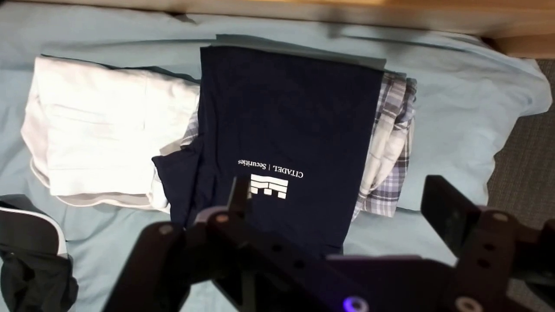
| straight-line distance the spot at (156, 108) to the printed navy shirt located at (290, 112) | 179 mm |
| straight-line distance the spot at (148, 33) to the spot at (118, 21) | 42 mm |
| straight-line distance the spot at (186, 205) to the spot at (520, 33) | 431 mm |
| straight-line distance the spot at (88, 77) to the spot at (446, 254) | 548 mm |
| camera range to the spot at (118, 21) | 403 mm |
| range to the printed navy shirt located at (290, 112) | 373 mm |
